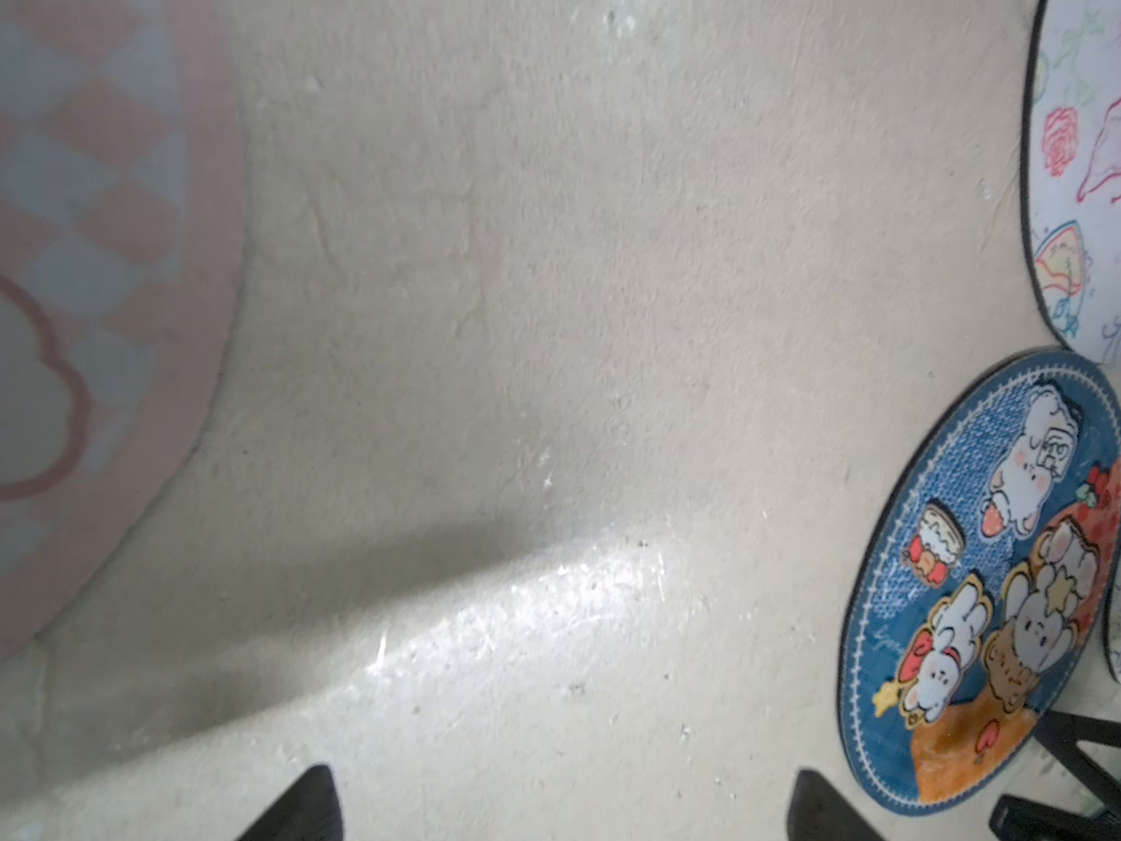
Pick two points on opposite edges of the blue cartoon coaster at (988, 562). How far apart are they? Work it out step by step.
Actual size: about 17.6 cm
Edges: (897, 811), (1068, 352)
Size in pixels = sqrt((1068 - 897)^2 + (811 - 352)^2) = 490 px
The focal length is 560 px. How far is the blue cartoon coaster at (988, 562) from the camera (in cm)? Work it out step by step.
Depth = focal length * actual size / size in pixels = 560 * 17.6 / 490 = 20.1 cm
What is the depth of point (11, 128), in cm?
7.5
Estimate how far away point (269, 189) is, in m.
0.090
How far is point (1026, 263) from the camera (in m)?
0.182
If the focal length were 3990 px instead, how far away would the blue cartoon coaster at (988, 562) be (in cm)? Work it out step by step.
Depth = focal length * actual size / size in pixels = 3990 * 17.6 / 490 = 143.3 cm
